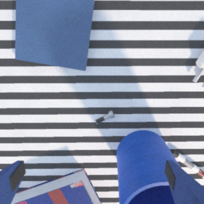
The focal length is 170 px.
Looking at this photo, would you say the mug at 143,169 is nearer to the camera than the point at 55,190?
=> yes
From the mug at 143,169, how far is the pen at 194,168, in metres?
=> 0.12 meters
I need to know which of the pen at 194,168 and the tile at 53,32 is farther from the camera.
=> the pen
Estimate depth: the bolt at 105,117. (Unit: metres)
=> 0.21 meters
Estimate the distance from the camera to the point at 53,130. (Unit: metres)
=> 0.22 meters
Find out if the point at 90,67 is farther than 0.4 meters from the camera
=> no
